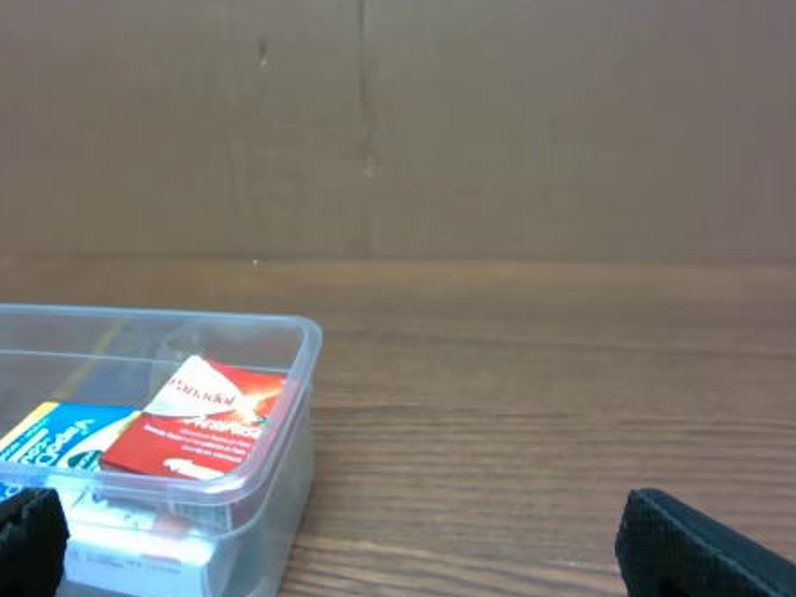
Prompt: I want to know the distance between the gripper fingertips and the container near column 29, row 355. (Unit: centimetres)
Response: Around 34.6 centimetres to the container near column 29, row 355.

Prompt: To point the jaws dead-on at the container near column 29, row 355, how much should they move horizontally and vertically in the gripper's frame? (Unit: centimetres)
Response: It's 20.1 centimetres to the left and 11.4 centimetres down.

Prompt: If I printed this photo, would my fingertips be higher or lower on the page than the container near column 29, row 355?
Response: In the photo, the fingertips appear lower than the container near column 29, row 355.

